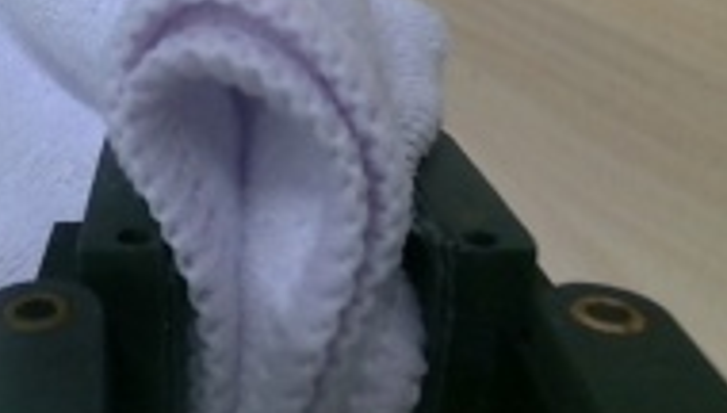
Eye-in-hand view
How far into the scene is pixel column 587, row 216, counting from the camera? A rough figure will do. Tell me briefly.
Pixel column 587, row 216 sits about 193 mm away.
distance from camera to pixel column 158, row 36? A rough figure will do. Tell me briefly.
Roughly 78 mm.
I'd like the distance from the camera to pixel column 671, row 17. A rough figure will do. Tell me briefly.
Around 209 mm.
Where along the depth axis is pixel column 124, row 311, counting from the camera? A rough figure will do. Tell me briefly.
Close to 75 mm.
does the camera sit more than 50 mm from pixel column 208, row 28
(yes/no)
yes
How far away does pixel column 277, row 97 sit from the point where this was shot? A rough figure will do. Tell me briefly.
77 mm or so.
